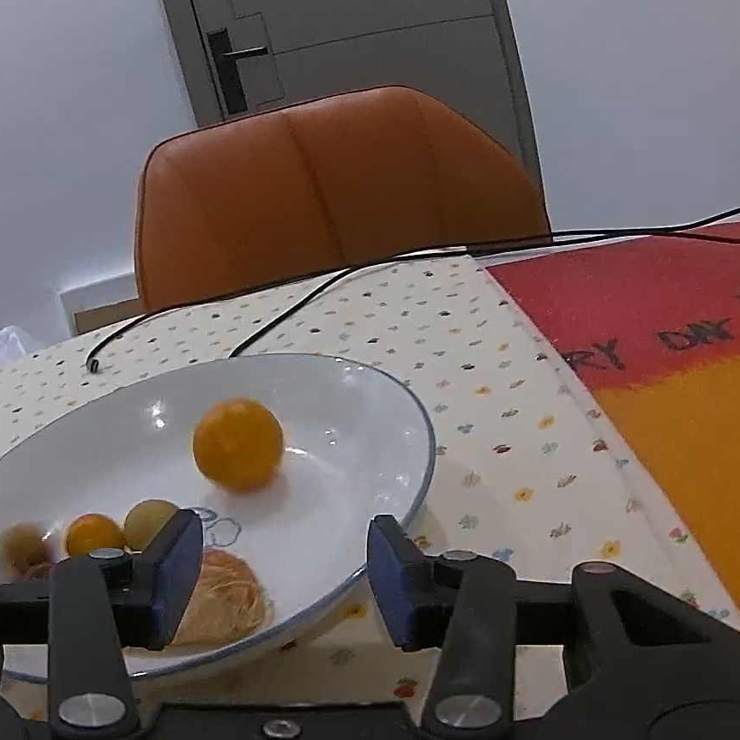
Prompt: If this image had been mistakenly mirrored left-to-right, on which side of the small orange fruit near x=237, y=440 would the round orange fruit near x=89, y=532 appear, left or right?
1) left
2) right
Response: 2)

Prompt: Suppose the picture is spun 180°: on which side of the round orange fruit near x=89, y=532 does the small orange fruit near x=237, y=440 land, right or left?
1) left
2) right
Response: 1)

